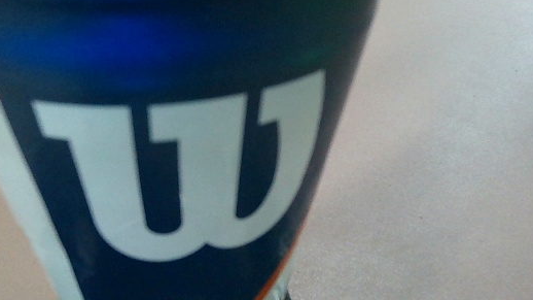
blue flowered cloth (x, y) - No blue flowered cloth visible.
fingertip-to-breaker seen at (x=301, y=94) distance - Can't see any breaker.
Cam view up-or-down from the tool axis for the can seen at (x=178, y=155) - Up.
